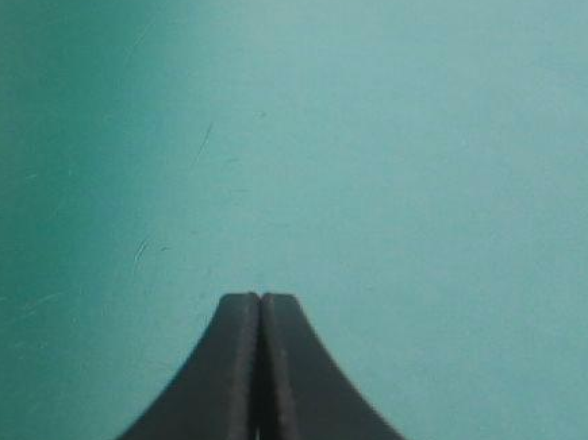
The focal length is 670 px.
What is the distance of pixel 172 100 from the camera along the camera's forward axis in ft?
1.388

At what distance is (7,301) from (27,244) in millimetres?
34

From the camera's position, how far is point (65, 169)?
0.403 metres

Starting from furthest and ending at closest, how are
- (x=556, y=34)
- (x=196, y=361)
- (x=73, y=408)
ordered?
(x=556, y=34) > (x=73, y=408) > (x=196, y=361)

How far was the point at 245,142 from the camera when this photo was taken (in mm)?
416

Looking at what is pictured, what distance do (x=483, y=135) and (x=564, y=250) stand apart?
0.272 feet

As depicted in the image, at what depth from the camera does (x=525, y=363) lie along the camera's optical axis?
0.378 meters

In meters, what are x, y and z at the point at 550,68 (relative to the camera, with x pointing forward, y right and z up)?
(0.445, 0.168, 0.100)

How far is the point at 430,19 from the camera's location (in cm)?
45.5

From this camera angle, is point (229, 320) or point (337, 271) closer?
point (229, 320)

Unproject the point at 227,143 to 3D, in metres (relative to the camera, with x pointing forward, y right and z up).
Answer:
(0.415, -0.041, 0.048)

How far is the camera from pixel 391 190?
41.0cm

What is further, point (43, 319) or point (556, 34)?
point (556, 34)

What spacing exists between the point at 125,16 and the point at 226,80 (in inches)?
3.44

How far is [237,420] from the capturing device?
8.1 centimetres

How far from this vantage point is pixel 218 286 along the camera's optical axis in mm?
383

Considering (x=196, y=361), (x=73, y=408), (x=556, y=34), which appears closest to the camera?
(x=196, y=361)

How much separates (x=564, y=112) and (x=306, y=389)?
0.396 meters

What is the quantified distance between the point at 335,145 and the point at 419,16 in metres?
0.116

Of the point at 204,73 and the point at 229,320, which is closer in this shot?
the point at 229,320

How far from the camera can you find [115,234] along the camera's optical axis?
15.39 inches

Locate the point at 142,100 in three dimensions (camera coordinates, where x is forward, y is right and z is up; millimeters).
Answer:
(422, -98, 77)

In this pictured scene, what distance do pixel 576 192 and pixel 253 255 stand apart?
19.8cm
